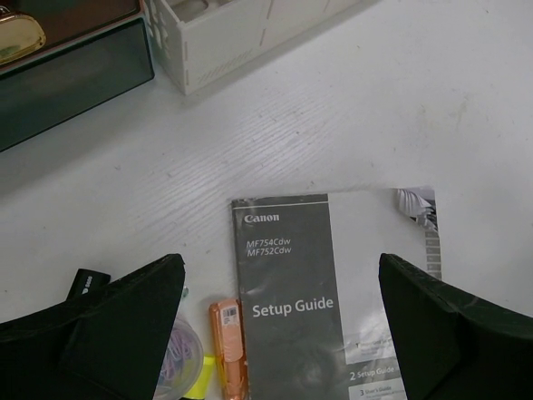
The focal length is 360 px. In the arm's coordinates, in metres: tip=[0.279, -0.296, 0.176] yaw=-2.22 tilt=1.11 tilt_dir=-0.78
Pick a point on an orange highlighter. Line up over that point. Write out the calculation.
Orange highlighter: at (228, 349)
Where the gripper would land: (238, 279)
Gap right in the picture ≈ -0.007 m
Gap up in the picture ≈ -0.055 m
Picture right, in the arm's axes = (cos(yaw), sin(yaw)) = (cos(-2.22), sin(-2.22)) = (-0.605, -0.797)
Picture up, in the arm's axes = (-sin(yaw), cos(yaw)) = (0.797, -0.605)
Move = gap right · picture right + gap up · picture up = -0.007 · (-0.605, -0.797) + (-0.055) · (0.797, -0.605) = (-0.040, 0.039) m
New position = tip + move = (0.279, -0.296) + (-0.040, 0.039) = (0.239, -0.257) m
Length of the move = √((-0.040)² + 0.039²) = 0.056 m
Lined up before moving (within 0.02 m)? 0.056 ≥ 0.02, so no
